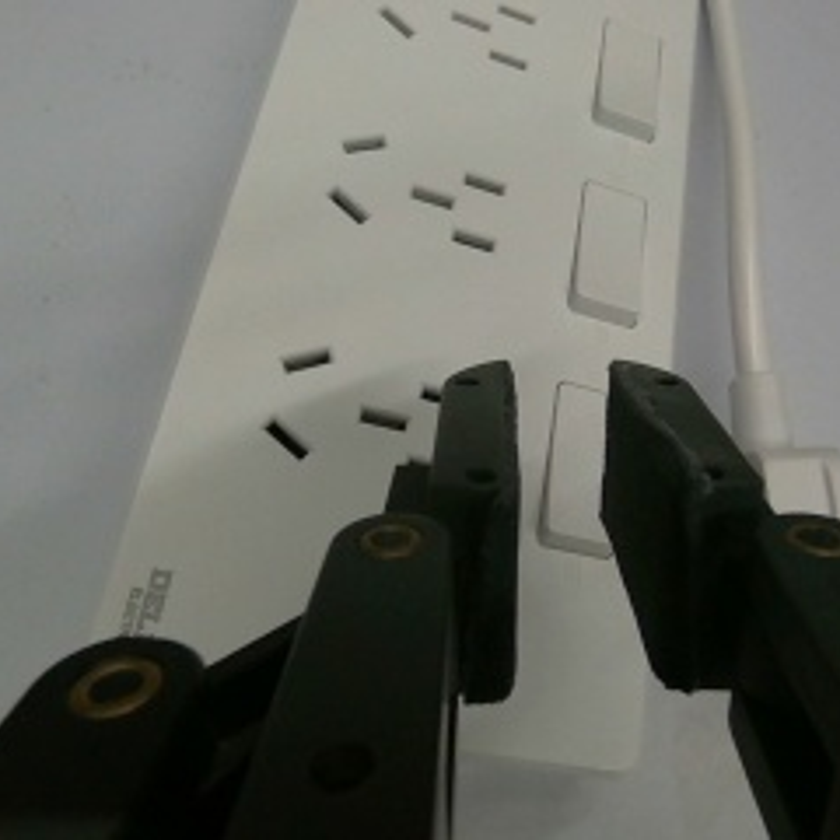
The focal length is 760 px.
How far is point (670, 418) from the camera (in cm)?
8.8
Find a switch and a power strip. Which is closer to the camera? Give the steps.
Switch: at (628, 82), depth: about 15.9 cm
Power strip: at (453, 236), depth: about 13.9 cm
Comparison: 13.9 < 15.9
Closer: power strip
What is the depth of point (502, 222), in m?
0.142
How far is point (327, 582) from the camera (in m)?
0.068
